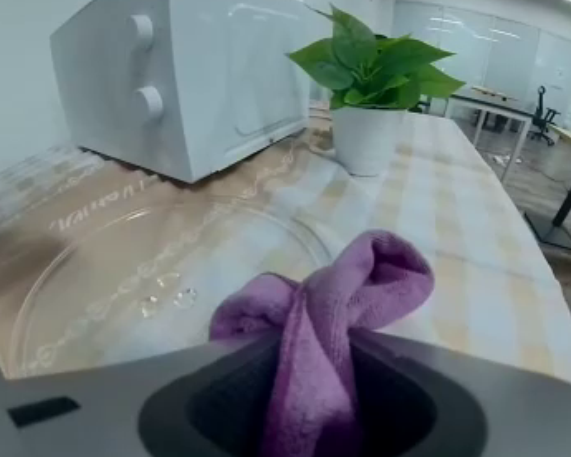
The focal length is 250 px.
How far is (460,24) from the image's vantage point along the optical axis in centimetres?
314.6

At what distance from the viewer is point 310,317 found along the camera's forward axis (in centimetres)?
9.6

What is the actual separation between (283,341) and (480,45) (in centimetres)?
588.1

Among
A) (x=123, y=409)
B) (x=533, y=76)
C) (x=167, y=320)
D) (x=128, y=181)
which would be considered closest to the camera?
(x=123, y=409)

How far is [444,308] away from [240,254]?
0.167 metres

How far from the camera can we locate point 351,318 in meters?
0.100

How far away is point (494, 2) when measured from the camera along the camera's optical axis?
2.551 m

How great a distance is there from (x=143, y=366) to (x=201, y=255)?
5.80 inches

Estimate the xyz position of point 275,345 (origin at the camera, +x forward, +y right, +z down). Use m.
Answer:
(0.091, -0.004, 0.044)

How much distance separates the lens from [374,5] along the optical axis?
3.253 m

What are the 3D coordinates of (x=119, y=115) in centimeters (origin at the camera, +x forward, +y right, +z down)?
(30.3, -23.7, -15.4)

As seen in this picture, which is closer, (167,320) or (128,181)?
(167,320)

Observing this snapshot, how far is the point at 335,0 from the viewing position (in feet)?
6.626

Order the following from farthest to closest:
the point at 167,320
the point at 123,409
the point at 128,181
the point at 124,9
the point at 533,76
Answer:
the point at 533,76 > the point at 128,181 > the point at 124,9 > the point at 167,320 > the point at 123,409

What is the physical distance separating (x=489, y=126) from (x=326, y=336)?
547.0 centimetres

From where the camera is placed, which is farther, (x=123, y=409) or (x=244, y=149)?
(x=244, y=149)

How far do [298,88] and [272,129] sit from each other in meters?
0.101

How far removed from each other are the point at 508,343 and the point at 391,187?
0.223 m

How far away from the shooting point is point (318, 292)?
0.100 meters

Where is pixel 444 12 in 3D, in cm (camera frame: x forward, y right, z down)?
(319.7, 294.7, -412.4)

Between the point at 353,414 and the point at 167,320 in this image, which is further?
the point at 167,320

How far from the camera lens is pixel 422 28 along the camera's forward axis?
3.600 meters

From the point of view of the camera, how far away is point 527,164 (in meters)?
2.391
